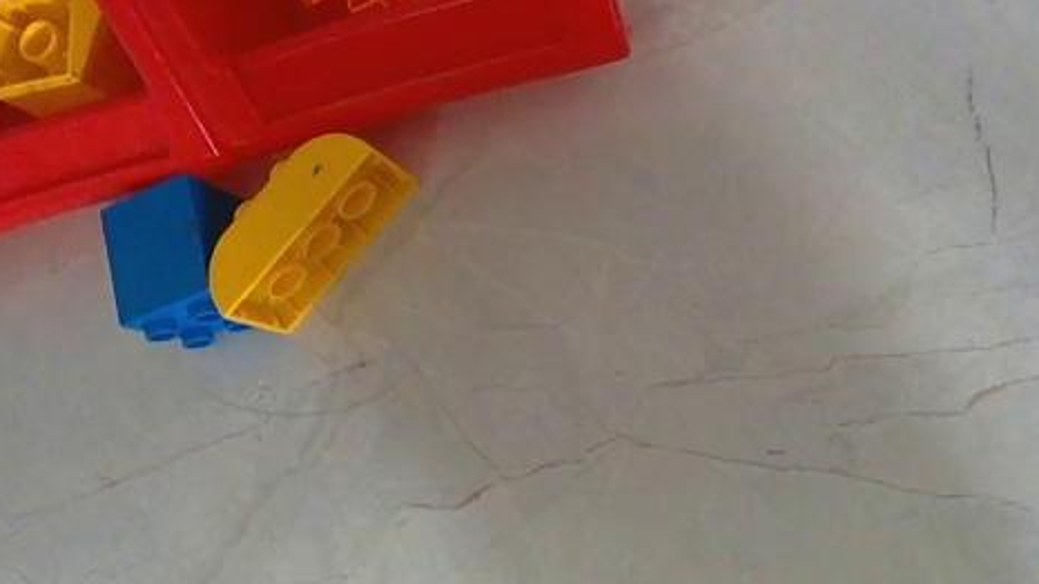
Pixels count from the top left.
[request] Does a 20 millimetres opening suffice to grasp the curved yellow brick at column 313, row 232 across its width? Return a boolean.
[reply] False
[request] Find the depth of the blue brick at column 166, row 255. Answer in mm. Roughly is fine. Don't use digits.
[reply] Two hundred fifty-four millimetres.
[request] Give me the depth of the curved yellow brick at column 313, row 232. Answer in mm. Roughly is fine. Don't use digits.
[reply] Two hundred fifty-one millimetres.
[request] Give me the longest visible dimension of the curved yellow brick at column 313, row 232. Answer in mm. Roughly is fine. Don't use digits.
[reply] Sixty-four millimetres.
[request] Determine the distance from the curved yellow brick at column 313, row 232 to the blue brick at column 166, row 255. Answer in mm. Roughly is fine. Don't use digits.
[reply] Forty-five millimetres.
